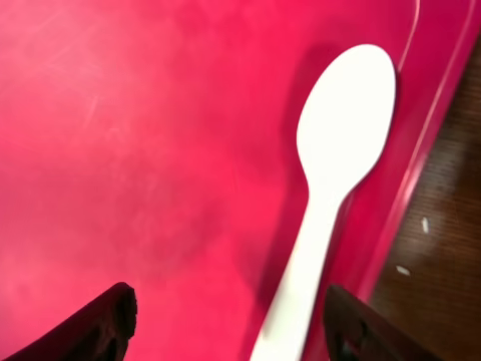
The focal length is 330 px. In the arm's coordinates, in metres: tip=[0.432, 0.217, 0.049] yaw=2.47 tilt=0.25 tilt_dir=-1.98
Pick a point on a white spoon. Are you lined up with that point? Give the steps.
White spoon: pixel (347, 111)
Spot straight below the gripper: (235, 233)
Gap right in the image ≈ 0.042 m
Gap up in the image ≈ 0.054 m
Image right, in the arm's axes = (cos(yaw), sin(yaw)) = (cos(2.47), sin(2.47)) = (-0.783, 0.622)
Image up, in the arm's axes = (-sin(yaw), cos(yaw)) = (-0.622, -0.783)
Move = gap right × image right + gap up × image up = 0.042 × (-0.783, 0.622) + 0.054 × (-0.622, -0.783) = (-0.066, -0.016) m
Goal = tip + move = (0.432, 0.217) + (-0.066, -0.016) = (0.366, 0.201) m
Length of the move = √((-0.066)² + (-0.016)²) = 0.068 m
Lined up (within 0.02 m)? 0.068 ≥ 0.02, so no
